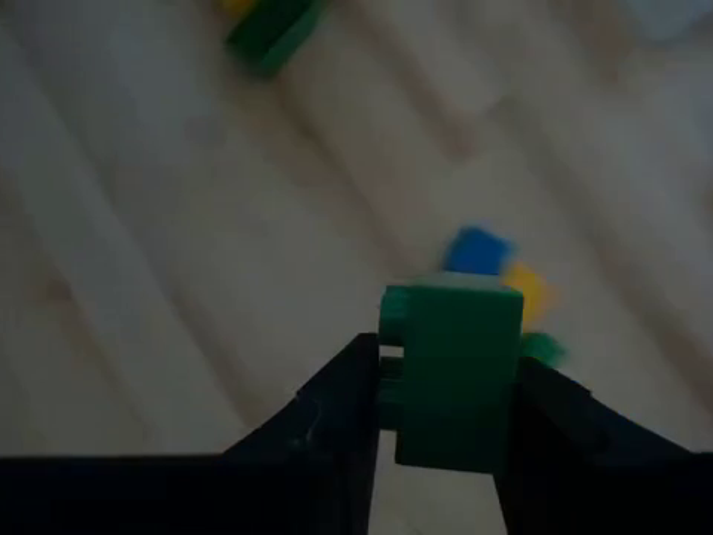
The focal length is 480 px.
Would you say point (614, 373) or the green block at (453, 364) is farther from the camera?
Answer: Point (614, 373) lies farther out.
Report the point-to-point distance between point (703, 306) and point (459, 177). I need it in cm.
Answer: About 19.5 cm, straight-line.
Measure point (614, 373) to the green block at (453, 364), straight line. I need it in cm.
Answer: roughly 27.9 cm
Judging from the image, how far is point (281, 57) from point (5, 269)? I need it in cm.
Answer: roughly 22.3 cm
please estimate depth for point (281, 57)
I need it in cm.
Answer: Maybe 33.9 cm.
Distance between point (559, 240) and point (574, 138) please
I need it in cm.
Answer: Roughly 8.0 cm.
Tell me the distance from the viewpoint to point (559, 240). I need it in cm.
Answer: Point (559, 240) sits about 32.9 cm away.
